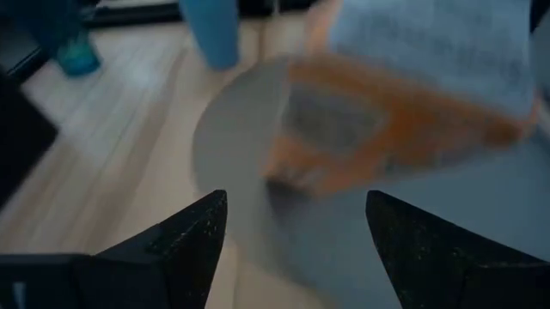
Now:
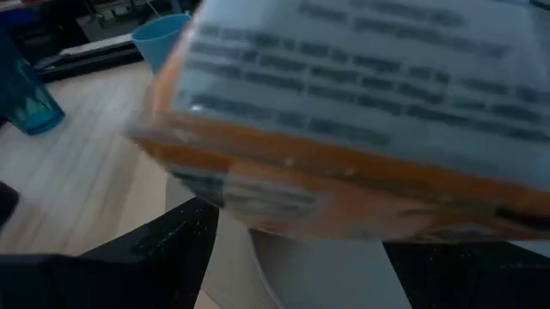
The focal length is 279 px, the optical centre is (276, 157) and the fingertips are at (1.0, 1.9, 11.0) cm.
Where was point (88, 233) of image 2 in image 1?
[118, 172]
